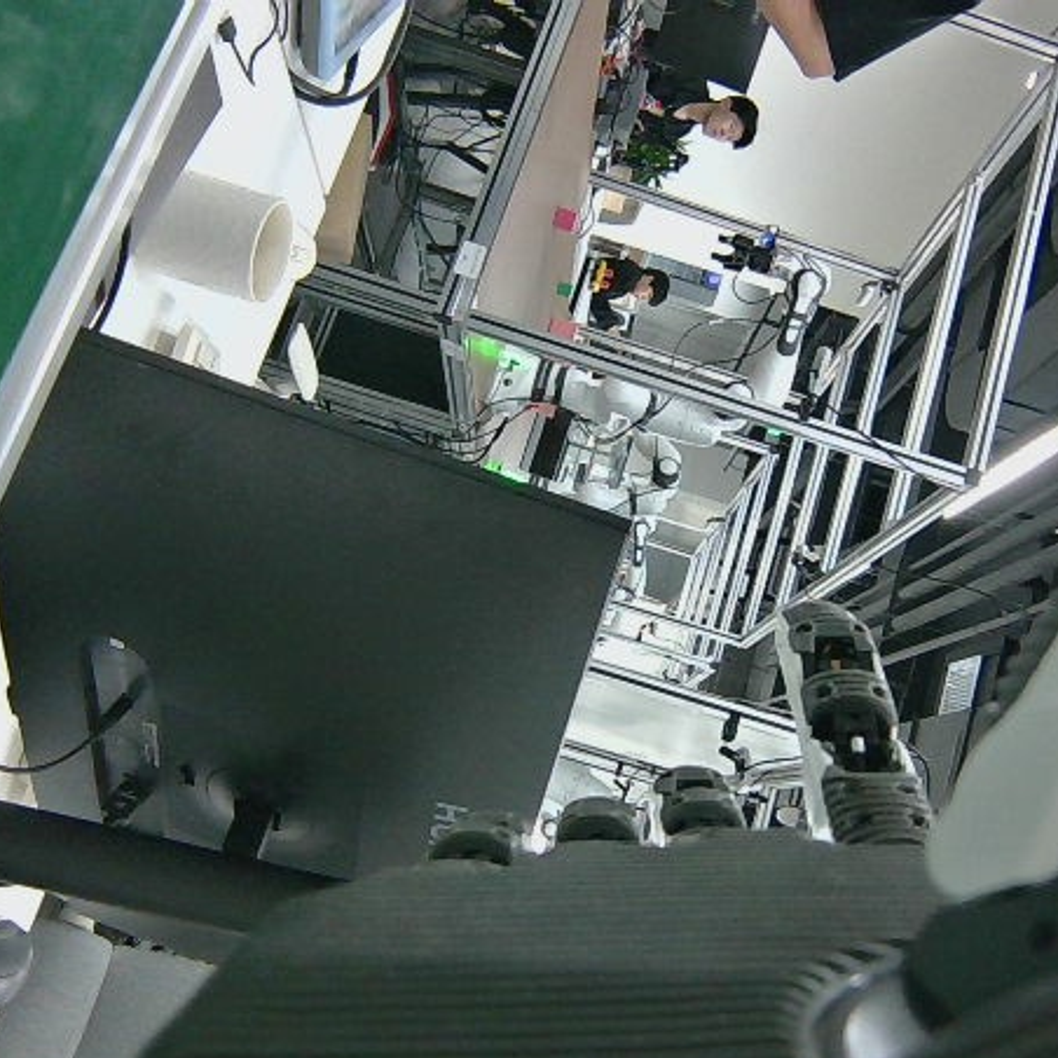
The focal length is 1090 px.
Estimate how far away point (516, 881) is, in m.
0.100
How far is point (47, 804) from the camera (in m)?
0.694
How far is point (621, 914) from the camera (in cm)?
9.4
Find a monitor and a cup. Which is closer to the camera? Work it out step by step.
Monitor: pixel (340, 619), depth ~ 53.7 cm
Cup: pixel (221, 235), depth ~ 80.8 cm
Depths: 53.7 < 80.8
Closer: monitor
